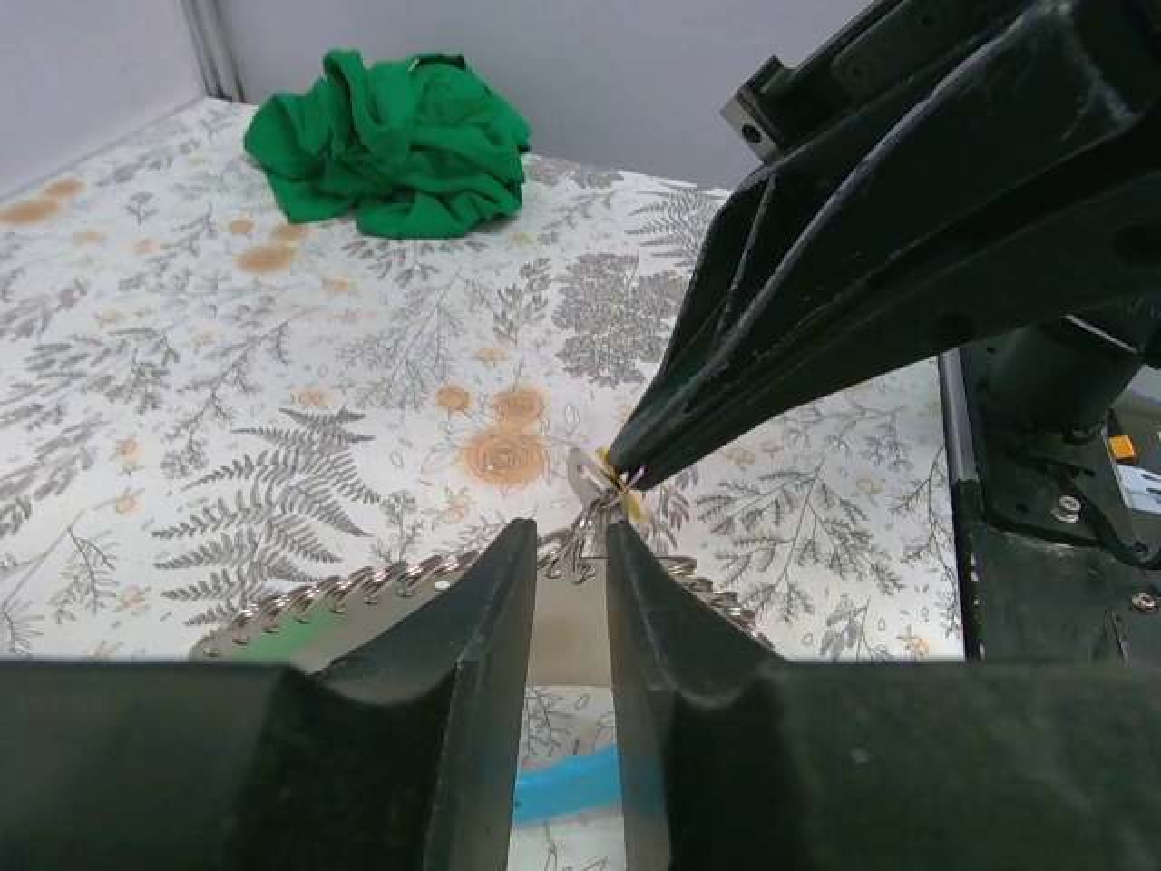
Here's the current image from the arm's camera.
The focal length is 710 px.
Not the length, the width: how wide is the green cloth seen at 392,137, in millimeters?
About 138mm.

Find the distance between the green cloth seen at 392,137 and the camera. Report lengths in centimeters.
The camera is 50.2cm from the green cloth seen at 392,137.

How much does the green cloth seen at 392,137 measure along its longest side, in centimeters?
Approximately 24.2cm.

